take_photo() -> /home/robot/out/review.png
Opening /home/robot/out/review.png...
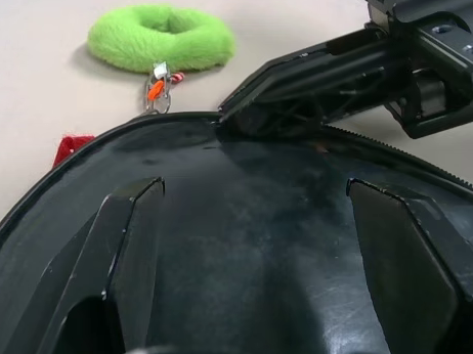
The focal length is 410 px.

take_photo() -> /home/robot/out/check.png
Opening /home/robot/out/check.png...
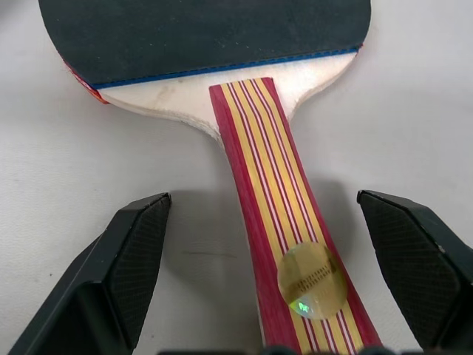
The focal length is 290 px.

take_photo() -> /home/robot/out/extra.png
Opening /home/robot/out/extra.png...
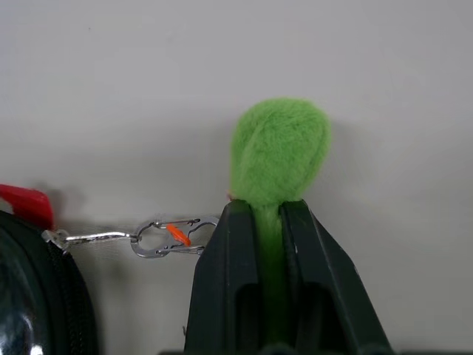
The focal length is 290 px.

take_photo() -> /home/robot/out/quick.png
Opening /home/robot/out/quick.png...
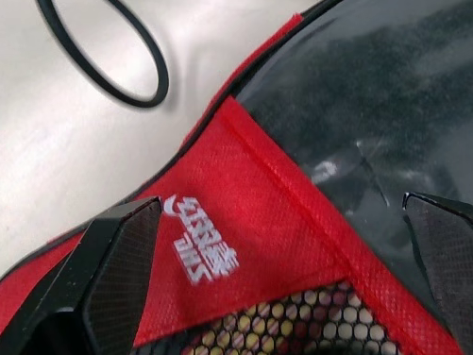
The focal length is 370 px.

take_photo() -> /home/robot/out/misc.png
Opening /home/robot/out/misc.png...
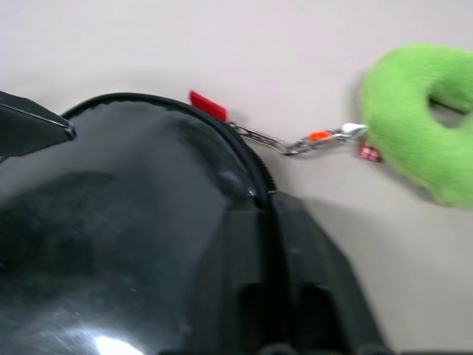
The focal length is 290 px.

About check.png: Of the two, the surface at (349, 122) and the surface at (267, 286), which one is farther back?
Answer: the surface at (349, 122)
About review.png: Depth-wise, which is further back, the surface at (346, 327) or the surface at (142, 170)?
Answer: the surface at (142, 170)
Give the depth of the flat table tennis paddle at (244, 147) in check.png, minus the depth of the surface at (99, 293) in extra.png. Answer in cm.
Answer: -2.3 cm
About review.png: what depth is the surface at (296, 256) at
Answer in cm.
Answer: 13.9 cm
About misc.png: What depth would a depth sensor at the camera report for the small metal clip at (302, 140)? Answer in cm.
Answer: 13.8 cm
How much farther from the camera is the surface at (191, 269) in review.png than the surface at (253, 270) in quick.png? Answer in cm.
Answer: 2.1 cm
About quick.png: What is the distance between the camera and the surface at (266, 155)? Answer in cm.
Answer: 11.7 cm
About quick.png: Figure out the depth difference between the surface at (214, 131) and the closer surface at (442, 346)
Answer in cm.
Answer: 4.8 cm
